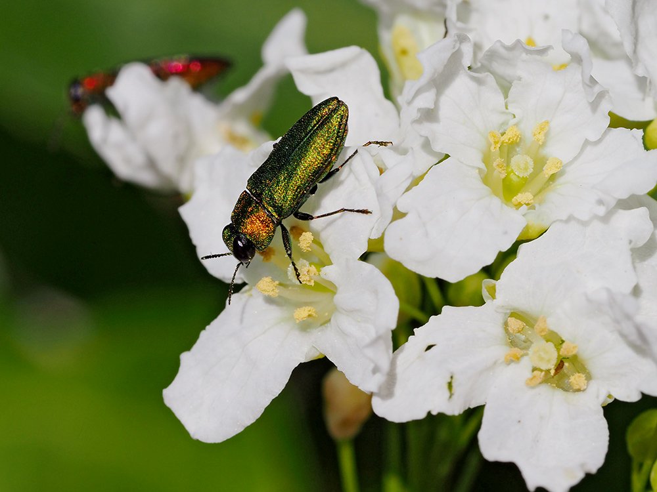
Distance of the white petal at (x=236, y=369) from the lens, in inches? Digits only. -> 1.8
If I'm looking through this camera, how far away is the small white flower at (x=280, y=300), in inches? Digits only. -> 1.8
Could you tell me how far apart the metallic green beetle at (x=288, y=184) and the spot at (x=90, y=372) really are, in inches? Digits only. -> 0.9
